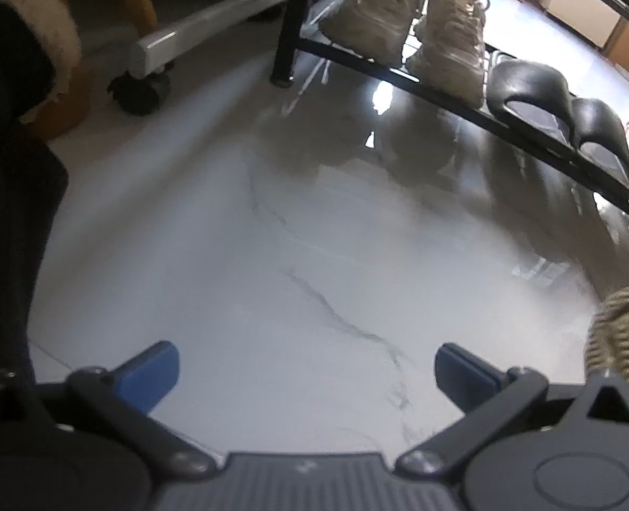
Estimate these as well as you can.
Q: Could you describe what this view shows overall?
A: A gripper with blue-padded fingers is held over a glossy, pale marble-look floor. At the top, a dark rack holds a pair of worn light-coloured sneakers and a pair of black slides. A wheeled metal leg is at the upper left, with dark fabric along the left edge and something woven and beige at the right edge.
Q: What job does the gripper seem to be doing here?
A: Possibly tidying footwear, though nothing is gripped yet
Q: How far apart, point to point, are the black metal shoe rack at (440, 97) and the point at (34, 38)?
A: 38.1 cm
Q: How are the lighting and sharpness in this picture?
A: Dim and slightly soft, with bright floor reflections
